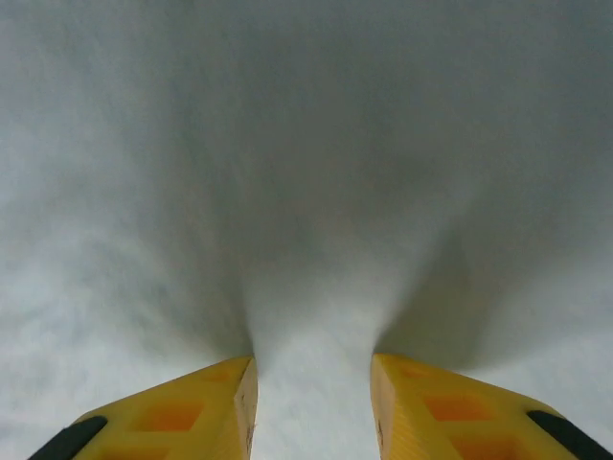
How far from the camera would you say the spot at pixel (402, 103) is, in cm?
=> Around 6.1 cm.
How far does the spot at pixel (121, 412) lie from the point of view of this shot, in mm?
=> About 65 mm.
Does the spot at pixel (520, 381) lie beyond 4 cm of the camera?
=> yep
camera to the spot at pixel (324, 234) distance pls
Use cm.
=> The depth is 7.7 cm.
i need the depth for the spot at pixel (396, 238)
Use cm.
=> 7.5 cm, roughly.
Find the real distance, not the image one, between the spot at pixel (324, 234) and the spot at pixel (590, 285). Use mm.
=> That's roughly 55 mm.
